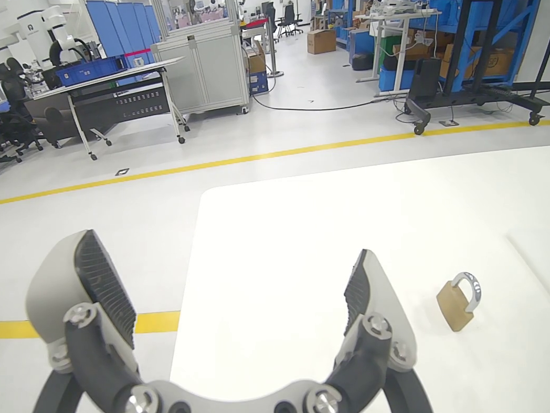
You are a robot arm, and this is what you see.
The lock at pixel <459, 305> width? Answer in centimetres. A rough figure will do.
Answer: 4
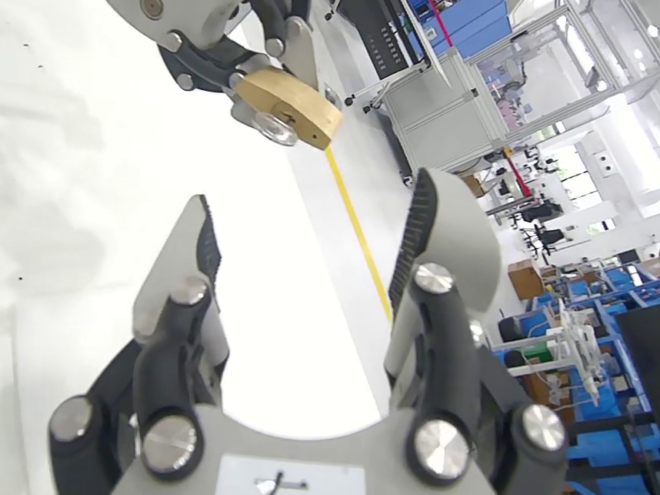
The brass padlock at pixel <292, 108> width? Answer in centimetres. A rough figure will do.
Answer: 2
